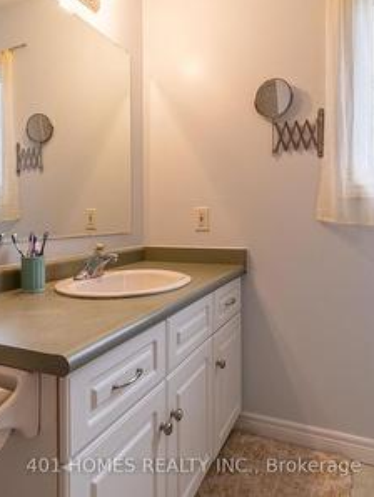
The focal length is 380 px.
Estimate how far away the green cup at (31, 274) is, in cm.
122.9
